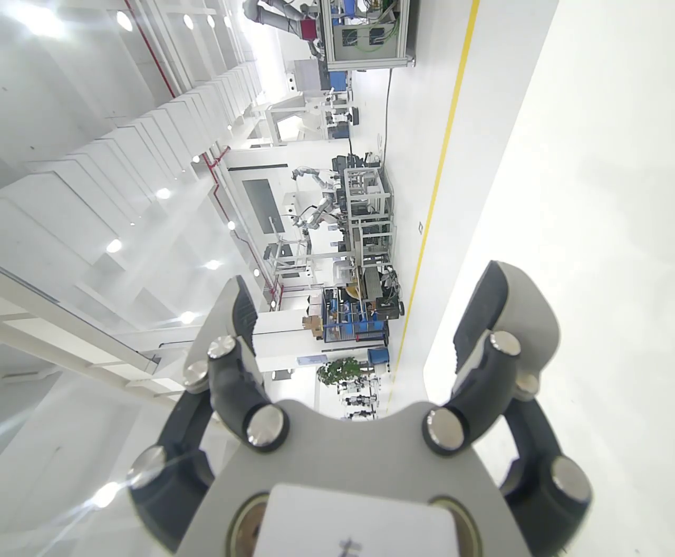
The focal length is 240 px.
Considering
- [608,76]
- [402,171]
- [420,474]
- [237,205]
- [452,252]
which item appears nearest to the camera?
[420,474]

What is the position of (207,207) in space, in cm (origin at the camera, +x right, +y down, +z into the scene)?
(-362.8, -127.9, 564.5)

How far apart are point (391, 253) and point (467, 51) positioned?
3.271 metres

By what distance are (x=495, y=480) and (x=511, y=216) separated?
44.1 cm

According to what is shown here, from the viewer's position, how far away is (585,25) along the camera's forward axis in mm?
198

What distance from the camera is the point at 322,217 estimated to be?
4289mm

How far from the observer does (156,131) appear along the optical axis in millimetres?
3689

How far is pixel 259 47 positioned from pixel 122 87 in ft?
10.226

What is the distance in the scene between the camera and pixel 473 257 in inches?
16.37

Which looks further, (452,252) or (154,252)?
(154,252)

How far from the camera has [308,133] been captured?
21.584 ft

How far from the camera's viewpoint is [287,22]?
2480mm

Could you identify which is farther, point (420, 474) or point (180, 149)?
point (180, 149)

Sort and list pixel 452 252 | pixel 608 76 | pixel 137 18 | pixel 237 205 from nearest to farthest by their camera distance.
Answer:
pixel 608 76 → pixel 452 252 → pixel 137 18 → pixel 237 205

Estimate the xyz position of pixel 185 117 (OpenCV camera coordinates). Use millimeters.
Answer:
(-3093, -2559, 4211)

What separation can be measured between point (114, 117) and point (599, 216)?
19.559ft

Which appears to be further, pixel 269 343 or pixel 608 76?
pixel 269 343

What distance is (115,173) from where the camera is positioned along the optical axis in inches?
125.33

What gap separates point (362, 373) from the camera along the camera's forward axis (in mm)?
5896

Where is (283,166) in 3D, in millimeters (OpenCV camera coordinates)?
(-2069, -2604, 6506)

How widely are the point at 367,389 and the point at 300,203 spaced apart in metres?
5.517

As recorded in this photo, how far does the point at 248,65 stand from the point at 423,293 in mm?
6692

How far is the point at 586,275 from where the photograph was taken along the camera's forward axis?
221 mm
